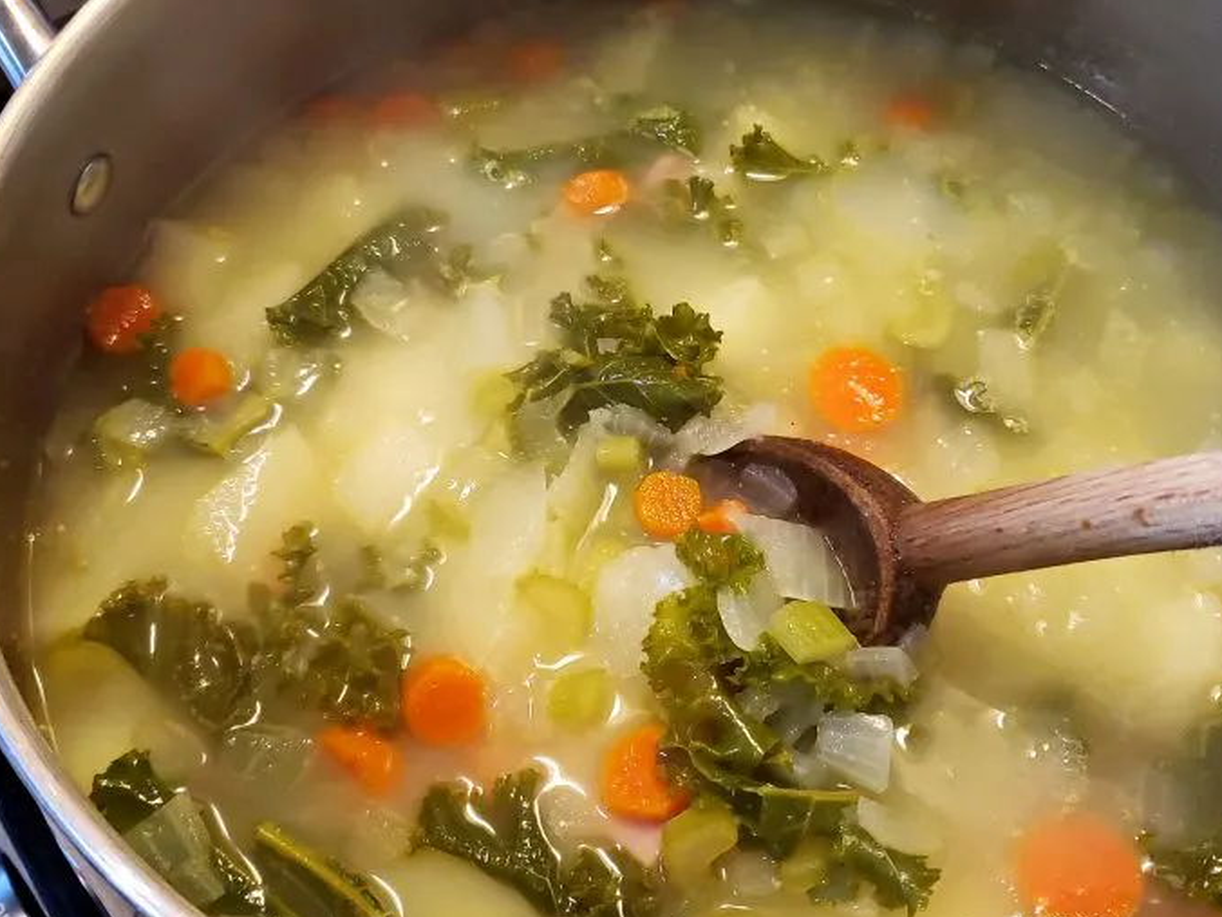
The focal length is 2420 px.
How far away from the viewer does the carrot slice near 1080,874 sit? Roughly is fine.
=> About 45 cm
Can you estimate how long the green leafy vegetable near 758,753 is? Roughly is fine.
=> About 7 cm
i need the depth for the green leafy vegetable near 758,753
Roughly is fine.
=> About 44 cm
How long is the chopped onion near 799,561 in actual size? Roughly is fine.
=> About 3 cm
